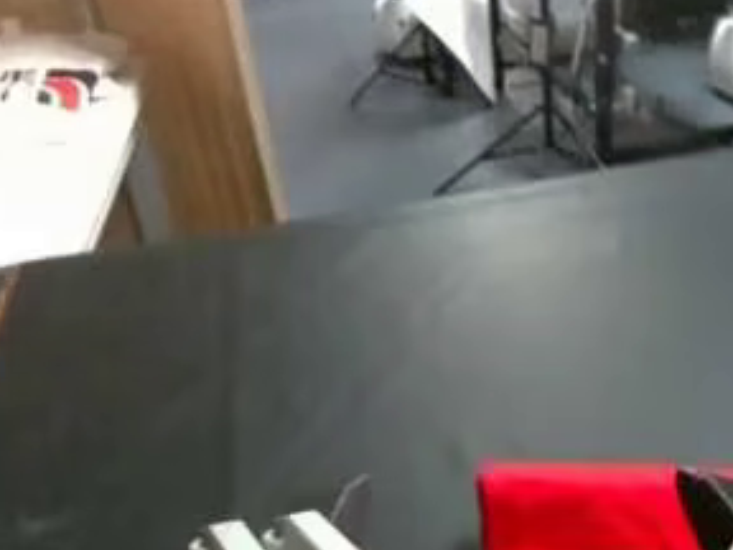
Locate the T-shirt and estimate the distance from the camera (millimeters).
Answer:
[576, 515], 304 millimeters

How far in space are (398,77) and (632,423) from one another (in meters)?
3.386

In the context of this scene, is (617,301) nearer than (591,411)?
No

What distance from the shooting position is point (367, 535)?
0.339 metres

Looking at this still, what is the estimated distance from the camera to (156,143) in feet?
3.866

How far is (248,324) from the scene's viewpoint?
49.1 centimetres

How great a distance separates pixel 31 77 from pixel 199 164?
24.6 centimetres

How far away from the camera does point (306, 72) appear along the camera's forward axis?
385.5 centimetres

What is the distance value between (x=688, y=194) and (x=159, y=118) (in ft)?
2.657

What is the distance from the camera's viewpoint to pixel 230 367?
45.8 centimetres

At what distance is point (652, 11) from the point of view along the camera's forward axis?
12.369 feet

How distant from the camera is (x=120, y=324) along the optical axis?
0.511m

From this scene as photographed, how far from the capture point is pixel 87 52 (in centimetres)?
101.4

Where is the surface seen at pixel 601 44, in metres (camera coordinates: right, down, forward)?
(0.637, -0.621, 2.195)

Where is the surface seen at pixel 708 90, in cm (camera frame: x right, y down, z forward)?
(130.4, -70.5, 303.7)

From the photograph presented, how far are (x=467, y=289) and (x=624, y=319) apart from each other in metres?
0.097

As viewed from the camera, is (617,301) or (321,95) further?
(321,95)
